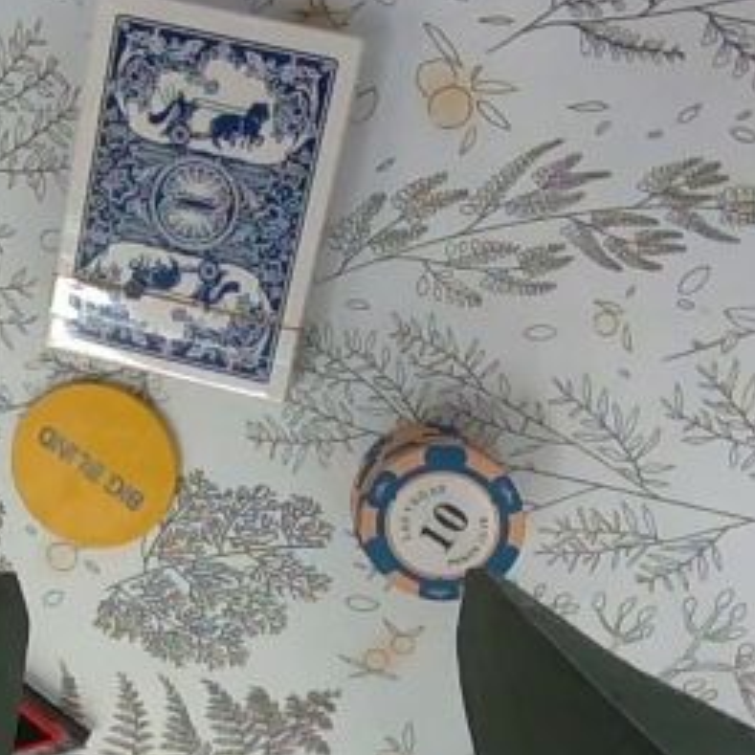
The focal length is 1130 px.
Q1. Guess how far the blue-backed card deck at x=210, y=107 is from the lens.
A1. 271 mm

Q2. How wide is the blue-backed card deck at x=210, y=107, so I know how far to open the claw?
A2. 64 mm

